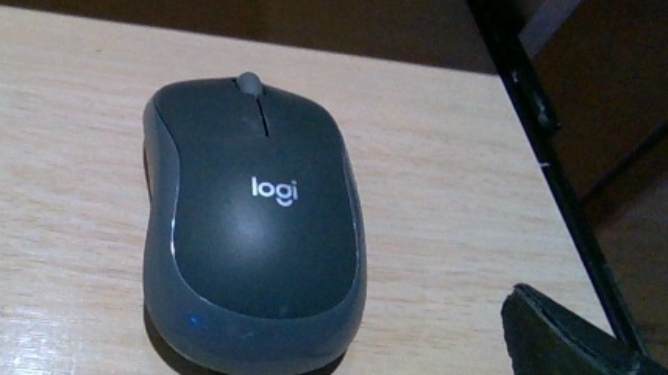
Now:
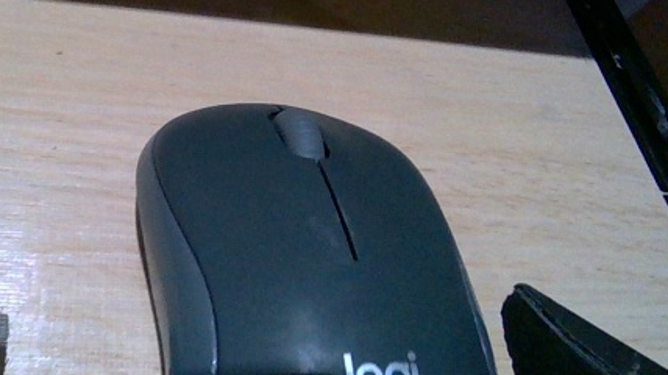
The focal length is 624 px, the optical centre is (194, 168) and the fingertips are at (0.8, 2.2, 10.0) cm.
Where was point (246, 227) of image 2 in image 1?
[203, 125]
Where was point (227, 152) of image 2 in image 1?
[198, 92]
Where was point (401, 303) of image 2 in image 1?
[292, 164]
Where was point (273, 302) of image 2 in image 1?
[213, 158]
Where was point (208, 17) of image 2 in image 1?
[204, 34]
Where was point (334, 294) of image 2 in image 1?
[251, 150]
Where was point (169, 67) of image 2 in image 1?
[173, 63]
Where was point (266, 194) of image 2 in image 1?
[218, 110]
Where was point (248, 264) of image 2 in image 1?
[202, 142]
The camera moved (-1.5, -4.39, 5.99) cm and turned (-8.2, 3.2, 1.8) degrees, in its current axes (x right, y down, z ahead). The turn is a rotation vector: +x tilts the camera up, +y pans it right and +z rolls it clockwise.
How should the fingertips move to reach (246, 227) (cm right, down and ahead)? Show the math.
In image 1: (203, 125)
Lens distortion: small
Corrected for the turn = (203, 125) rotated by (8.2, -3.2, -1.8) degrees = (165, 34)
Shift in y = 34 − 227 = -193 px
Pixels from centre = 34 − 168 = -134 px
Depth = (focal length × move down − pixels from centre × move ahead) / shift = (624 × (-4.39) − (-134) × 5.99) / (-193) = (-2739.36 − (-802.66)) / (-193) = -1936.7 / (-193) = 10.0 cm
Right of the camera = (x − centre x) × depth / focal length = (246 − 194) × 10.0 / 624 = 0.8 cm
Down from the camera = (y − centre y) × depth / focal length = (227 − 168) × 10.0 / 624 = 0.9 cm
From the fingertips = (right, down, depth) − fingertips = (0.8, 0.9, 10.0) − (0.8, 2.2, 10.0) = (0.0, -1.3, 0.0) cm
Would the fingertips close on that exact spot? maybe
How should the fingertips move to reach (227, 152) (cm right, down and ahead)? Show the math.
In image 1: (198, 92)
Lens distortion: small
Corrected for the turn = (198, 92) rotated by (8.2, -3.2, -1.8) degrees = (159, -1)
Shift in y = -1 − 152 = -153 px
Pixels from centre = -1 − 168 = -169 px
Depth = (focal length × move down − pixels from centre × move ahead) / shift = (624 × (-4.39) − (-169) × 5.99) / (-153) = (-2739.36 − (-1012.31)) / (-153) = -1727.05 / (-153) = 11.3 cm
Right of the camera = (x − centre x) × depth / focal length = (227 − 194) × 11.3 / 624 = 0.6 cm
Down from the camera = (y − centre y) × depth / focal length = (152 − 168) × 11.3 / 624 = -0.3 cm
From the fingertips = (right, down, depth) − fingertips = (0.6, -0.3, 11.3) − (0.8, 2.2, 10.0) = (-0.2, -2.5, 1.3) cm
Would the fingertips close on that exact spot? no
